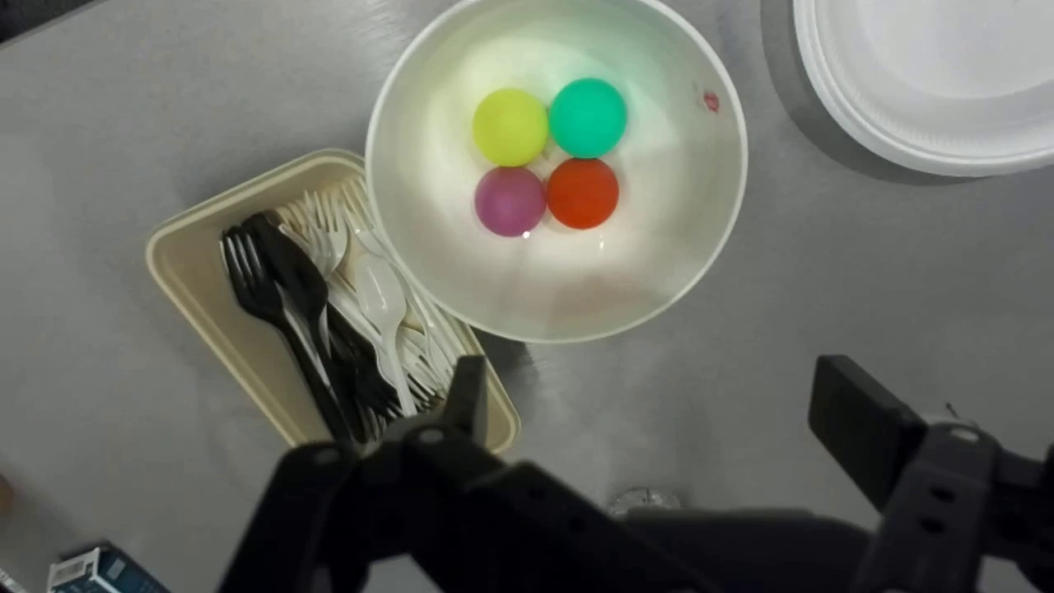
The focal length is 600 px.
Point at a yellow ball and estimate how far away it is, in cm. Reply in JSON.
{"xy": [510, 122], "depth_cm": 31.2}
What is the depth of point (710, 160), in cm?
29.7
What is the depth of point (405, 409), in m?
0.403
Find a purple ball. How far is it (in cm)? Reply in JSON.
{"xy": [510, 192], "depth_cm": 32.5}
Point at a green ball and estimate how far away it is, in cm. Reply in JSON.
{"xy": [587, 114], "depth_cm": 30.2}
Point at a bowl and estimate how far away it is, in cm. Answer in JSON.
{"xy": [557, 285], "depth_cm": 34.4}
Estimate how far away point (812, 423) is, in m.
0.160
